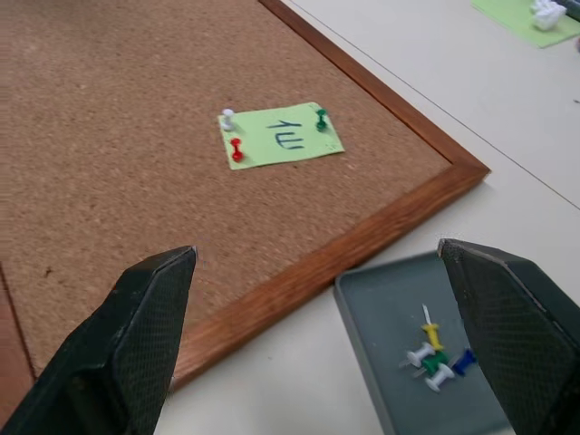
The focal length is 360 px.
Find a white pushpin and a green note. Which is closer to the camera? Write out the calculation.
White pushpin: pixel (444, 373), depth ~ 17.6 cm
Green note: pixel (281, 135), depth ~ 24.4 cm
Comparison: 17.6 < 24.4
Closer to the camera: white pushpin
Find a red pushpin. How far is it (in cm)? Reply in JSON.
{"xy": [238, 156], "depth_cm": 22.6}
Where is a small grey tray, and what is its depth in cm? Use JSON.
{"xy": [379, 299], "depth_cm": 19.5}
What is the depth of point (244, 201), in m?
0.213
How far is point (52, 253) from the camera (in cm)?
18.3
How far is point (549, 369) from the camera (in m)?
0.061
